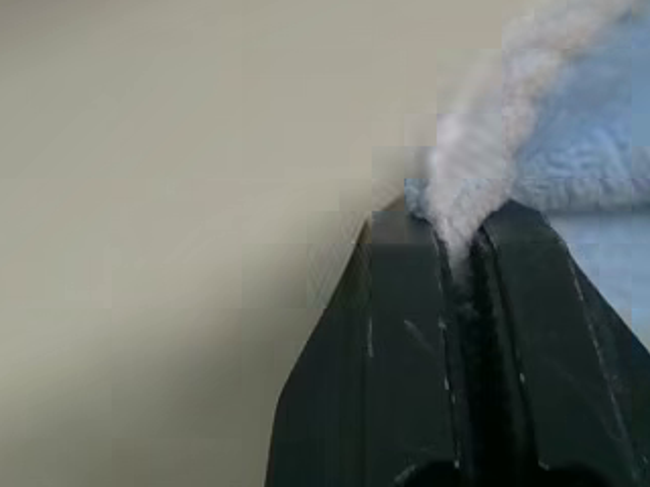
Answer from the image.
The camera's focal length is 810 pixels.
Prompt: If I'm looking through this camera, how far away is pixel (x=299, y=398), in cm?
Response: 6.7 centimeters

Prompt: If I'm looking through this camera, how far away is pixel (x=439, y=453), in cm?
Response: 6.2 centimeters

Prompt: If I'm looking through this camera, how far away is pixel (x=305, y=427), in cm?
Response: 6.5 centimeters

